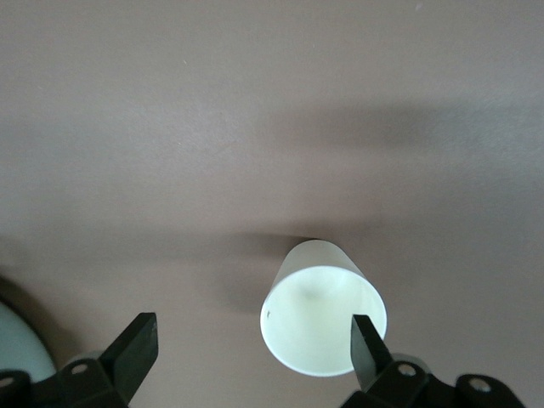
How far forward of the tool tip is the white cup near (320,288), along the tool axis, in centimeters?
11.9

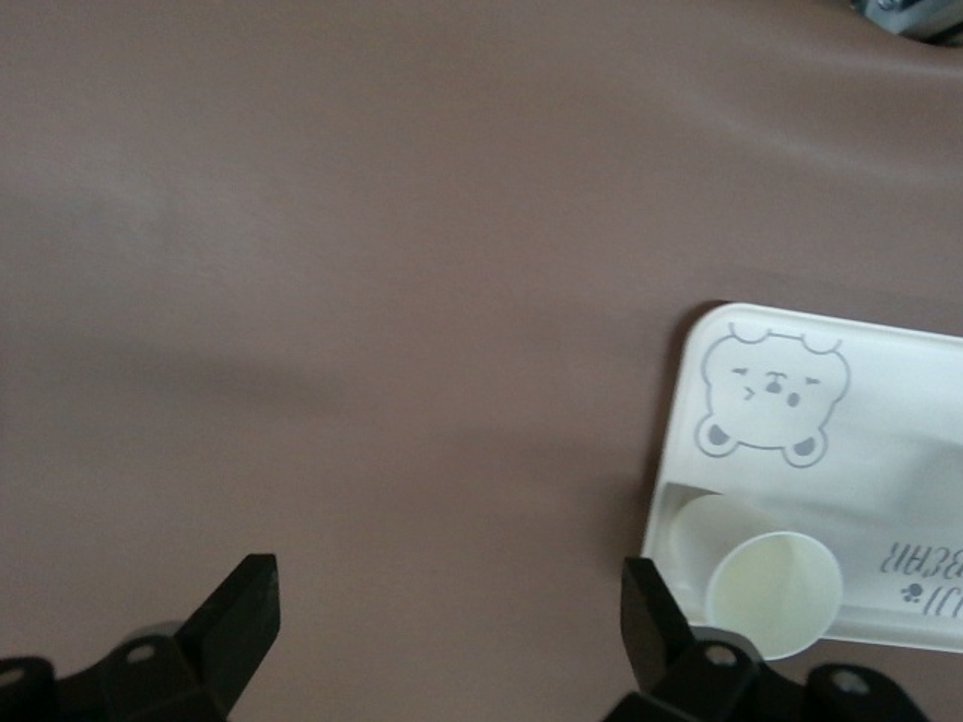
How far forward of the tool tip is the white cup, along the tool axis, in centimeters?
17.2

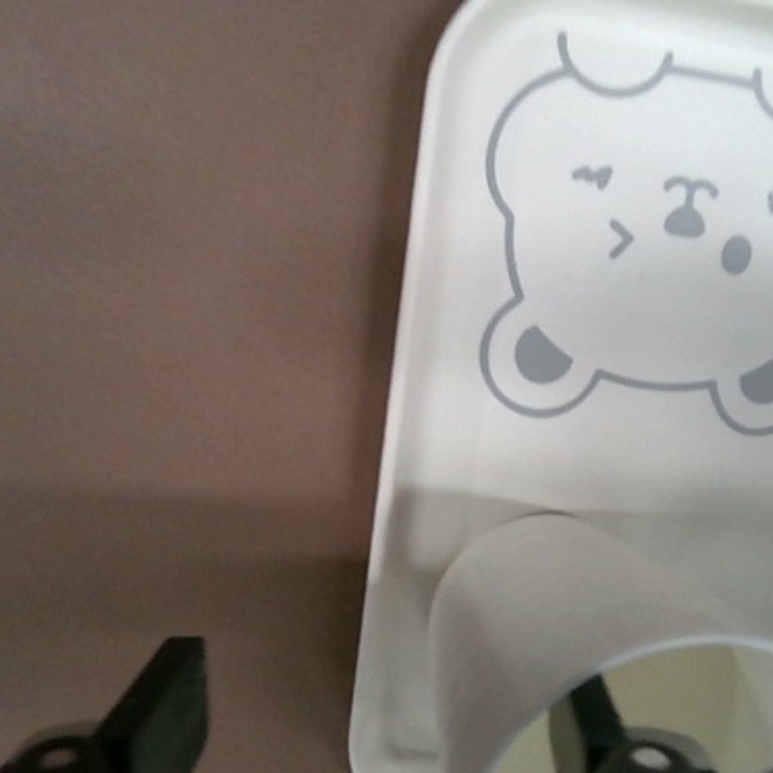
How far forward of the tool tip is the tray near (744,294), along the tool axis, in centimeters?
4.9

